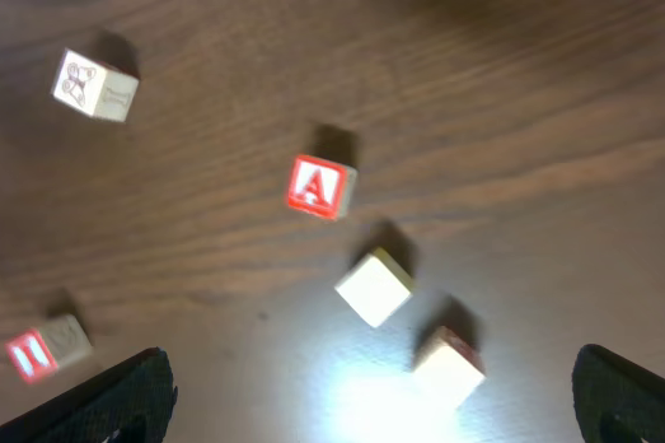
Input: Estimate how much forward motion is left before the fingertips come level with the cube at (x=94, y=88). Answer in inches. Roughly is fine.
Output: Roughly 7 in ahead of the tips.
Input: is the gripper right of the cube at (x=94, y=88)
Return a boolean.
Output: true
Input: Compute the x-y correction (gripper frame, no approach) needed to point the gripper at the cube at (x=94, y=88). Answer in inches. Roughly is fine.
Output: You'd move 6 in to the left and 2 in up.
